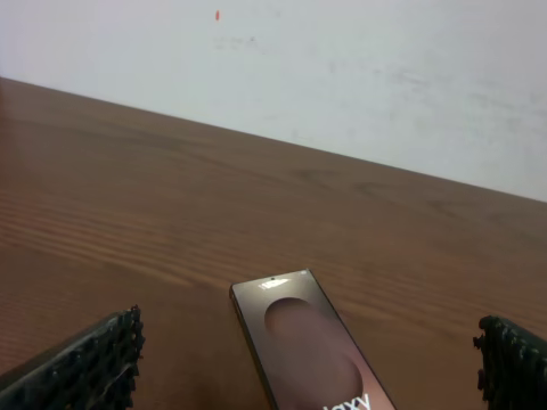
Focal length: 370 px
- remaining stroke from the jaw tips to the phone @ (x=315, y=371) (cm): 11.4
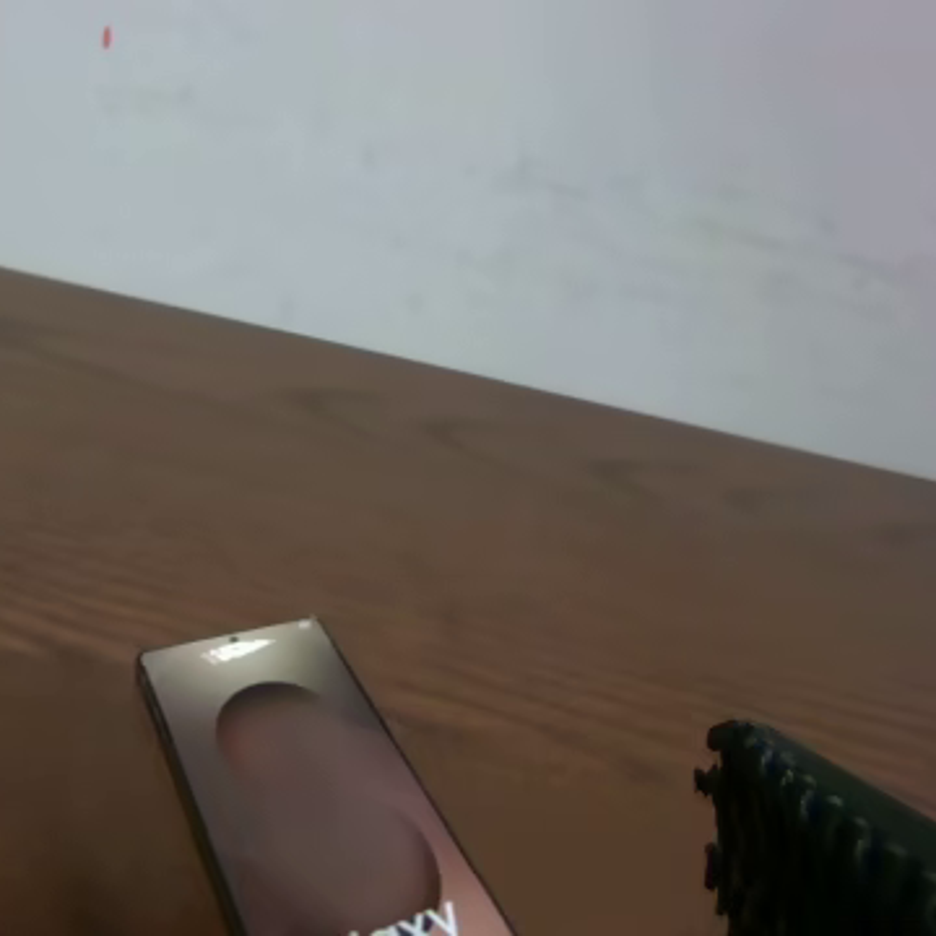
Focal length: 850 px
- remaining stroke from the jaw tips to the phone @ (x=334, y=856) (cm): 11.1
